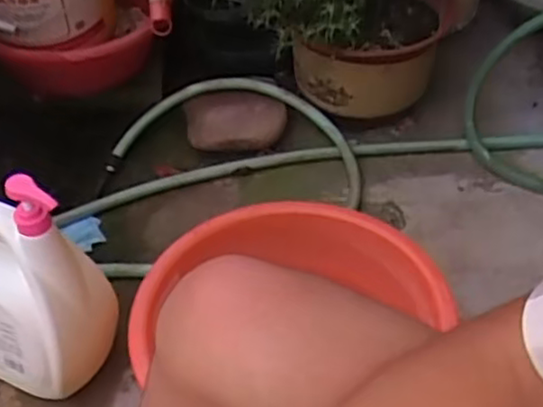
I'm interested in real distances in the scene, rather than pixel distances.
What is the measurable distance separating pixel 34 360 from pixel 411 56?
2.222 feet

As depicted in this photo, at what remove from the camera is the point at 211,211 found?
3.639ft

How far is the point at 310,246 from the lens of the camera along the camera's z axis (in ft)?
2.924

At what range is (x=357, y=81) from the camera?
42.14 inches

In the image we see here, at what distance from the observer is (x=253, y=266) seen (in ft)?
1.277

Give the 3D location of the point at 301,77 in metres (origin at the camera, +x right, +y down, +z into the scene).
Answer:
(0.047, -0.204, 1.148)

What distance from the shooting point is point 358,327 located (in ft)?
1.236

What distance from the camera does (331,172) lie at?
3.652 feet

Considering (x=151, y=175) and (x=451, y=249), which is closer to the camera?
(x=451, y=249)

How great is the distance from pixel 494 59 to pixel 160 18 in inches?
20.06

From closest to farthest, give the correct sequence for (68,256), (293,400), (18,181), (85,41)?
(293,400), (18,181), (68,256), (85,41)

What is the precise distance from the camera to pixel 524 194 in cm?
107.1

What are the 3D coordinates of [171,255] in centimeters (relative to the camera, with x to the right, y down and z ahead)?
(-12.3, 6.3, 85.1)

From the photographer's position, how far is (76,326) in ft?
2.528

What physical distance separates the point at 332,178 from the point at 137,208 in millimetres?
310

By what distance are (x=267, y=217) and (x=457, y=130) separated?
53.7 cm

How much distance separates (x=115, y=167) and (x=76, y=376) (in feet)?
1.438

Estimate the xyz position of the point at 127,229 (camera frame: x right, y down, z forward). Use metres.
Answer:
(-0.220, 0.039, 1.059)

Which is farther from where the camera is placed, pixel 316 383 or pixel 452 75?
pixel 452 75

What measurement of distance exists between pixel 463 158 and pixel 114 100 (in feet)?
1.950

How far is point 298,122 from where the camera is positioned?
3.802 ft

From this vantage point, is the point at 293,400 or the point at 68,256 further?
the point at 68,256

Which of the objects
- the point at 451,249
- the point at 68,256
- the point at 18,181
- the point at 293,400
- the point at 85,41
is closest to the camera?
the point at 293,400
